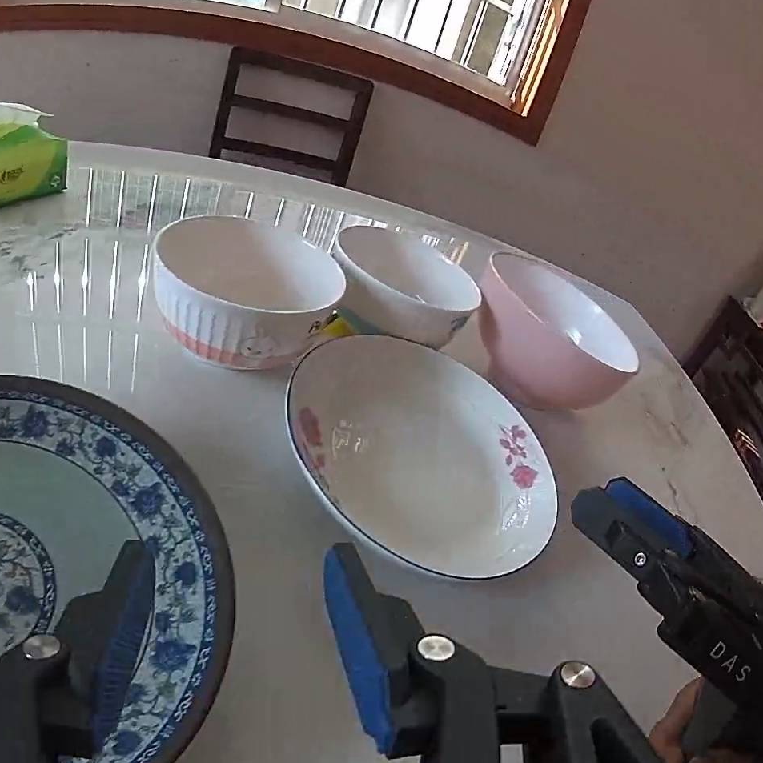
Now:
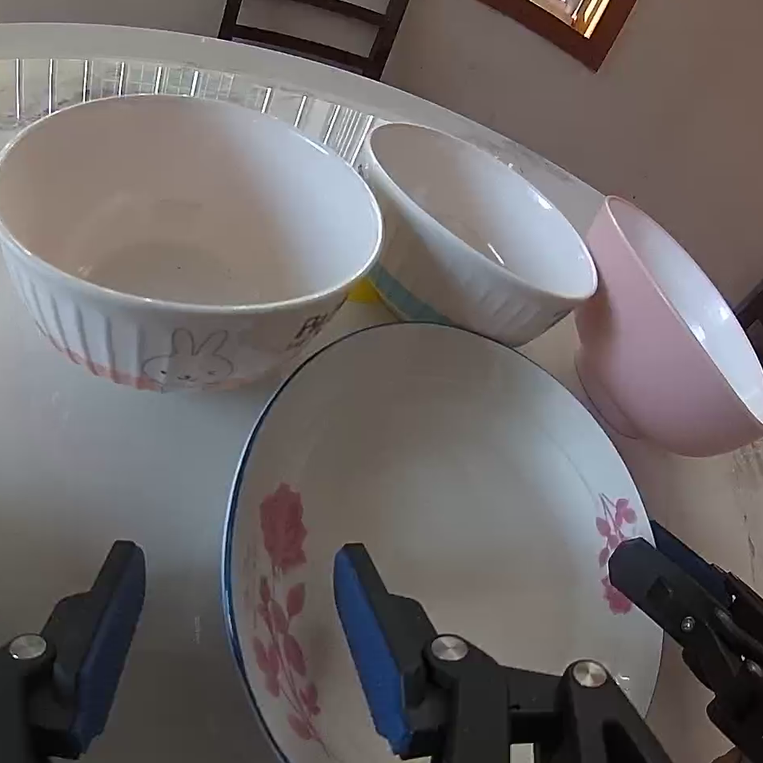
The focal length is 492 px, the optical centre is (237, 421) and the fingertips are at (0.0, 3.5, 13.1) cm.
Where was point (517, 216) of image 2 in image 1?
[433, 273]
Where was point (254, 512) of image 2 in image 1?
[296, 415]
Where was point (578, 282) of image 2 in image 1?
[467, 305]
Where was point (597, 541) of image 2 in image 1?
[502, 451]
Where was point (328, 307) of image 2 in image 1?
[321, 318]
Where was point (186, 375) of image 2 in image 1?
[258, 351]
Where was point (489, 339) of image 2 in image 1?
[418, 344]
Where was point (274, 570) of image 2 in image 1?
[306, 435]
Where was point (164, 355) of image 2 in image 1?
[251, 337]
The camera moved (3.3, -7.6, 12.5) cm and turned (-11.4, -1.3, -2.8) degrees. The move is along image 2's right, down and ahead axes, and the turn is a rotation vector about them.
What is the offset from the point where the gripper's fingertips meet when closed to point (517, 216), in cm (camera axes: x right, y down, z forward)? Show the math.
Same point in image 1: (433, 273)
Lens distortion: too large to triangulate
Depth ≈ 20.2 cm
Right of the camera ≈ 14.1 cm
Down from the camera ≈ -10.3 cm
From the fingertips = (right, down, depth) - fingertips = (14.1, -10.3, 20.2) - (0.0, 3.5, 13.1) = (14.1, -13.8, 7.1) cm
Is that point where the fingertips would close? no
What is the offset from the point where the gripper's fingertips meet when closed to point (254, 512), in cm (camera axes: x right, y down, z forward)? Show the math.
Same point in image 1: (296, 415)
Lens distortion: small
Corrected for the turn = (296, 415) rotated by (11.4, 1.3, 2.8) degrees = (311, 319)
Parallax in y = 319 - 512 = -193 px
Pixels from centre = 319 - 421 = -102 px
Depth = (focal length · move down - pixels from centre · move ahead) / parallax = (492 · (-7.6) - (-102) · 12.5) / (-193) = (-3739.2 - (-1275)) / (-193) = -2464.2 / (-193) = 12.8 cm
Right of the camera = (x - centre x) · depth / focal length = (254 - 237) · 12.8 / 492 = 0.4 cm
Down from the camera = (y - centre y) · depth / focal length = (512 - 421) · 12.8 / 492 = 2.4 cm
From the fingertips = (right, down, depth) - fingertips = (0.4, 2.4, 12.8) - (0.0, 3.5, 13.1) = (0.4, -1.1, -0.3) cm
Is that point where the fingertips would close? maybe
